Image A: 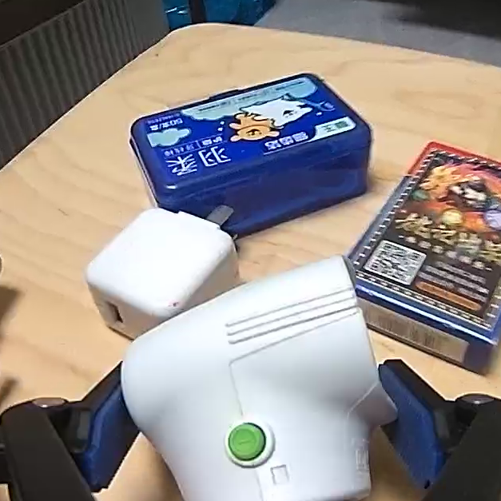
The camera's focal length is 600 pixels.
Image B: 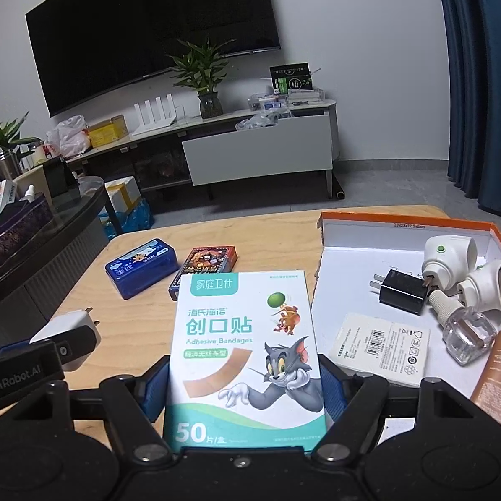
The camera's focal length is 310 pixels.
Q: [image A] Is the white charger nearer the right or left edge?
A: Left.
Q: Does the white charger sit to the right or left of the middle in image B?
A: Right.
